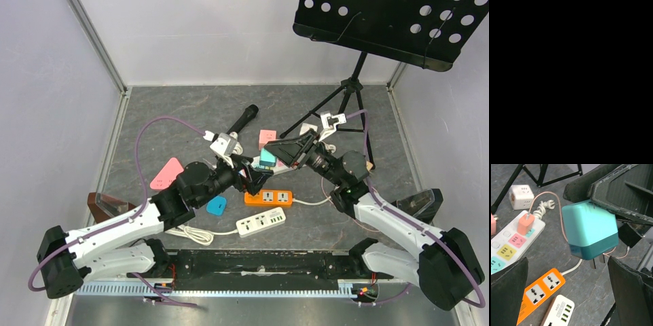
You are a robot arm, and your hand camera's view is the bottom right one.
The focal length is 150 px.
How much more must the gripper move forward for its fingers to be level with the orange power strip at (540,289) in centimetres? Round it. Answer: Approximately 6cm.
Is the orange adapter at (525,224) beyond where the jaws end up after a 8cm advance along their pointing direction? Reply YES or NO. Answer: YES.
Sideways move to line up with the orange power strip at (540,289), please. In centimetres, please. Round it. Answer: Left: 7cm.
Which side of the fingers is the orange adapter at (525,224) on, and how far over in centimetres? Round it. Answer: Left: 11cm.
